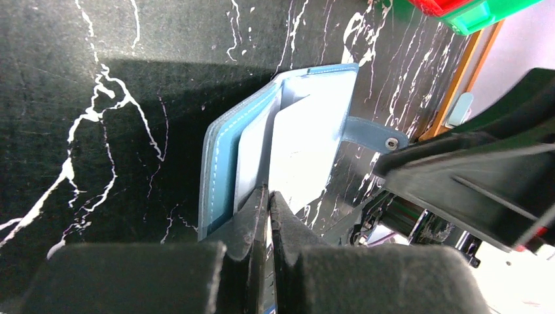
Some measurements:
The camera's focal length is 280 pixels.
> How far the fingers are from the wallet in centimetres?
3.0 cm
